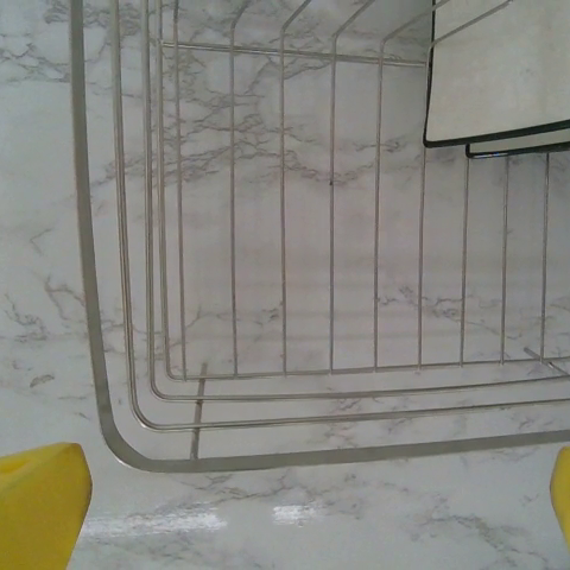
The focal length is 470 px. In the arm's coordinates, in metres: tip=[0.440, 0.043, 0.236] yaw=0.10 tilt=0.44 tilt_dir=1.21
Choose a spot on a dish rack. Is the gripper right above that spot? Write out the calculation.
Dish rack: at (320, 290)
Where the gripper would land: (254, 330)
Gap right in the picture ≈ 0.043 m
Gap up in the picture ≈ 0.026 m
Picture right, in the arm's axes = (cos(yaw), sin(yaw)) = (cos(0.10), sin(0.10)) = (0.995, 0.100)
Picture up, in the arm's axes = (-sin(yaw), cos(yaw)) = (-0.100, 0.995)
Move = gap right · picture right + gap up · picture up = 0.043 · (0.995, 0.100) + 0.026 · (-0.100, 0.995) = (0.040, 0.030) m
Target = tip + move = (0.440, 0.043) + (0.040, 0.030) = (0.480, 0.073) m
Length of the move = √(0.040² + 0.030²) = 0.050 m
Lined up (within 0.02 m)? 0.050 ≥ 0.02, so no
